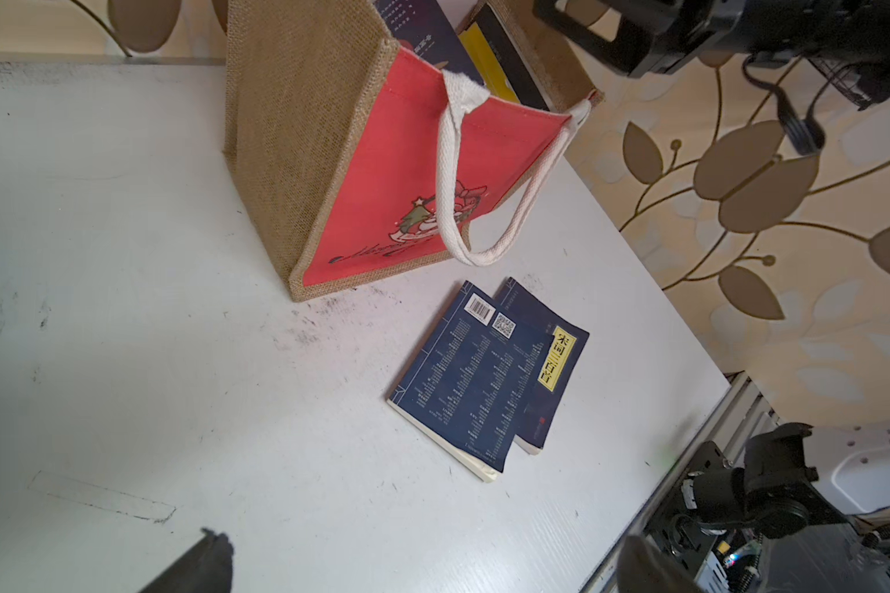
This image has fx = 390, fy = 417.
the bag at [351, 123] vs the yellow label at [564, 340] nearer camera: the bag
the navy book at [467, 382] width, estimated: 5.0 inches
